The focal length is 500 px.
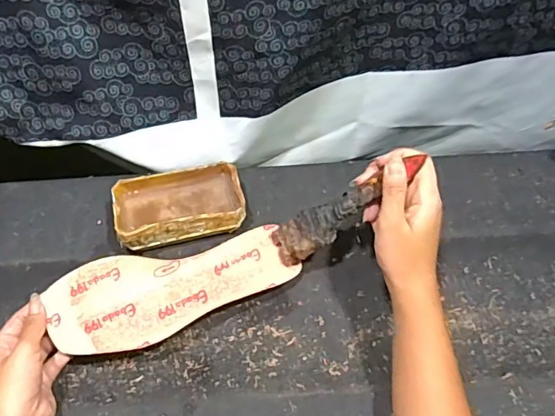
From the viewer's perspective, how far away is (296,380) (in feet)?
1.48

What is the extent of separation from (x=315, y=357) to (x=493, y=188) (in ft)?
0.84

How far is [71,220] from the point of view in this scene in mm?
501

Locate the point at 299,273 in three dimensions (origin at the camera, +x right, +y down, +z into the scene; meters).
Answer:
(0.019, 0.065, 0.498)

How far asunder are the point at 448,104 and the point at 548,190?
23.9 cm

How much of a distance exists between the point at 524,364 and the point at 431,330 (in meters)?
0.13

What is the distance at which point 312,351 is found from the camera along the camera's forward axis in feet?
1.55

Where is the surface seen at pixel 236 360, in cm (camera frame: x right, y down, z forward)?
(-4.1, 14.3, 46.4)

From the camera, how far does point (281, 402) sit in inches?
16.88

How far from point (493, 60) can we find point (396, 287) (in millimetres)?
435

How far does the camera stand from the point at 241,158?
0.68 m

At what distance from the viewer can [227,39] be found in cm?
54.6

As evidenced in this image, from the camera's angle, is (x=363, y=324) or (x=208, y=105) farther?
(x=208, y=105)

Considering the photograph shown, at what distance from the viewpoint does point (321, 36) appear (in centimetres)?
58.1

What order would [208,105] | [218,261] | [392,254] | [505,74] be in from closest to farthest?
[392,254] < [218,261] < [208,105] < [505,74]

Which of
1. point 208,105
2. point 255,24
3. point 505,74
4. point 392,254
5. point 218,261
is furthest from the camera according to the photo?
point 505,74

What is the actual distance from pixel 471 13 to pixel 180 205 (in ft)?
1.37

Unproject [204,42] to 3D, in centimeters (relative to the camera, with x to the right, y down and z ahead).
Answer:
(-8.4, -18.4, 54.9)

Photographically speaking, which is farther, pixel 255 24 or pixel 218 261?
pixel 255 24

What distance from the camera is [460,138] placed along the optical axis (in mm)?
857

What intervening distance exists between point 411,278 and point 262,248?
146 millimetres

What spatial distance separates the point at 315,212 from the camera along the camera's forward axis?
45.8 cm

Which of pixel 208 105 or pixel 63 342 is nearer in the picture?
pixel 63 342
